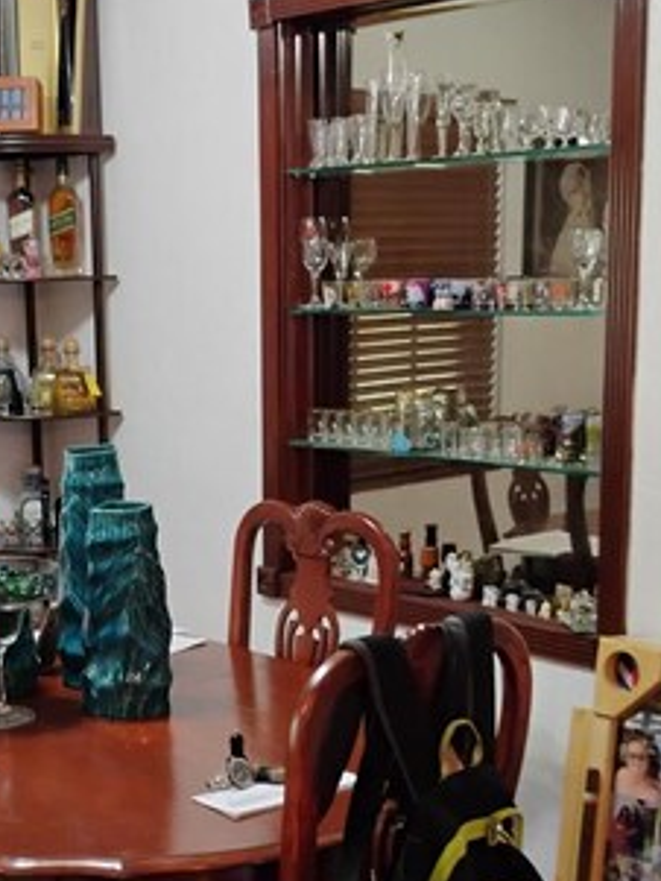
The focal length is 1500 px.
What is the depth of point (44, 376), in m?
3.965
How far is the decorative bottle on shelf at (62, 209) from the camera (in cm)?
396.5
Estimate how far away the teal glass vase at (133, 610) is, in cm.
235.0
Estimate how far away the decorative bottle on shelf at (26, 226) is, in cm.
395.3
